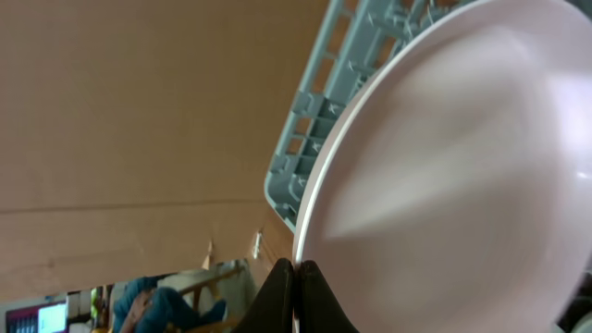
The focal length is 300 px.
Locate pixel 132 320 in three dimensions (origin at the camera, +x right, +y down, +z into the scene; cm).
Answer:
(-79.6, 74.3, 144.1)

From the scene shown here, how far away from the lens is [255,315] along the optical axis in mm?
60

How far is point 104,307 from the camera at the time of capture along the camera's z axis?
1699 millimetres

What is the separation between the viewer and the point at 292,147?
1.433 ft

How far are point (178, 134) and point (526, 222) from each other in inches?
16.25

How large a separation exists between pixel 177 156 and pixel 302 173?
0.623 ft

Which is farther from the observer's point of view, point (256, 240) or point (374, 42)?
point (256, 240)

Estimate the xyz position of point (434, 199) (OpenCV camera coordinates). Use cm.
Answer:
(6.4, 1.5, 14.1)

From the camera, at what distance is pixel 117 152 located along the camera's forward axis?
398mm

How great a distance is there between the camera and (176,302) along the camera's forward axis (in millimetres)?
1543

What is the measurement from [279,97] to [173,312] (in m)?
1.44

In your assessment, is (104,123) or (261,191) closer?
(104,123)

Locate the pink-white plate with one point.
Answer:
(444,166)

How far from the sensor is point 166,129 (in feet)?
1.39

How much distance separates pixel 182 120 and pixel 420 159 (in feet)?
1.24

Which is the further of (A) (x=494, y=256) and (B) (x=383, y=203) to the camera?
(A) (x=494, y=256)

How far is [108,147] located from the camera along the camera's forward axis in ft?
1.28

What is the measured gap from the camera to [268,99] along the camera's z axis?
49.9 centimetres
